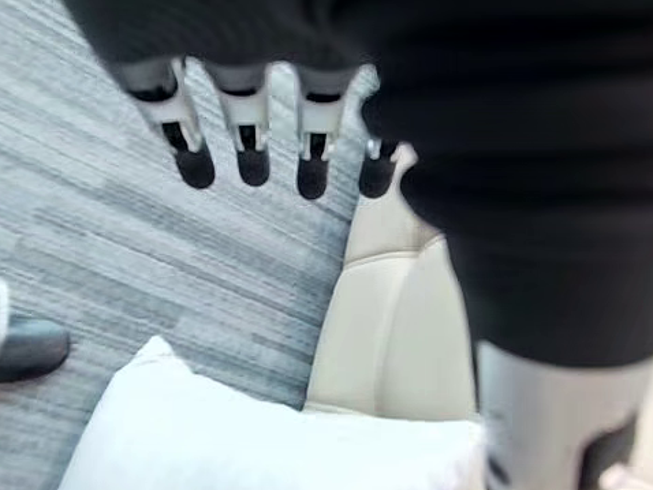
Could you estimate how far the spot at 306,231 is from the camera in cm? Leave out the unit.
60.9
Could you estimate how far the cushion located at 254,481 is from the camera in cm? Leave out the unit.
24.4
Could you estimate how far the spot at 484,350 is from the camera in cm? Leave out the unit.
6.5
